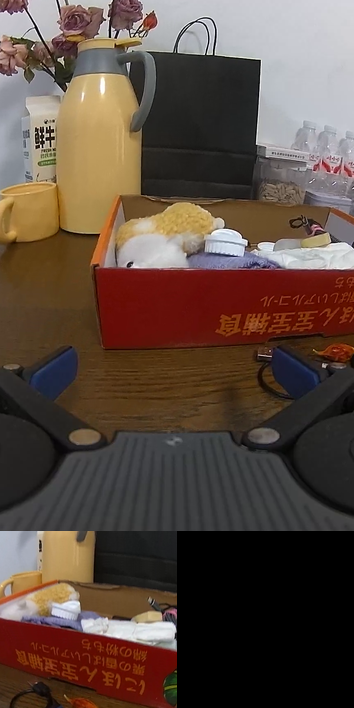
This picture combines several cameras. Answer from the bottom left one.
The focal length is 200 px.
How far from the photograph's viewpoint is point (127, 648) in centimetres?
16.1

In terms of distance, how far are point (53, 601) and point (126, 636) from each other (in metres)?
0.148

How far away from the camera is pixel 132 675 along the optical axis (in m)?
0.169

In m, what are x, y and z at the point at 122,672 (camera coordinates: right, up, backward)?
(0.030, -0.048, -0.173)

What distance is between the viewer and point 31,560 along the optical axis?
0.849 metres

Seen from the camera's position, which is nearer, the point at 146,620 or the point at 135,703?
the point at 135,703

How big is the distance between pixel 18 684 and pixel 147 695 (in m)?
0.147

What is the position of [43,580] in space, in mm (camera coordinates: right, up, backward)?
(-122, 107, -524)

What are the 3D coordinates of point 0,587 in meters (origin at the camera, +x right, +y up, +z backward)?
(-0.235, 0.091, -0.495)

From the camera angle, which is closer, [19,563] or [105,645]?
[105,645]

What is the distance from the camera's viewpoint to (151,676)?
0.161m

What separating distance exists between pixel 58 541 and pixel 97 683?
0.384 m

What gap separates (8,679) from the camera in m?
0.226

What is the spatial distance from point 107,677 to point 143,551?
1.425 feet

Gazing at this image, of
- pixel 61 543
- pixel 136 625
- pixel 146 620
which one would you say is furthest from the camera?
pixel 61 543

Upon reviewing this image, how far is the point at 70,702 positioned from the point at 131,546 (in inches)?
18.56

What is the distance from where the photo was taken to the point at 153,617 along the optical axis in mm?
237

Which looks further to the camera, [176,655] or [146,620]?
[146,620]

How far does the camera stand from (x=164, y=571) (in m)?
0.500

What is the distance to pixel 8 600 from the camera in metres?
0.314

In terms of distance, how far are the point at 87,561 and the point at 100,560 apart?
10.3cm

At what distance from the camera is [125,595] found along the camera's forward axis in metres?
0.382

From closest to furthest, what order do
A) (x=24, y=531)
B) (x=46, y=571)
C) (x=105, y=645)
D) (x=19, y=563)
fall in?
(x=105, y=645) → (x=46, y=571) → (x=24, y=531) → (x=19, y=563)
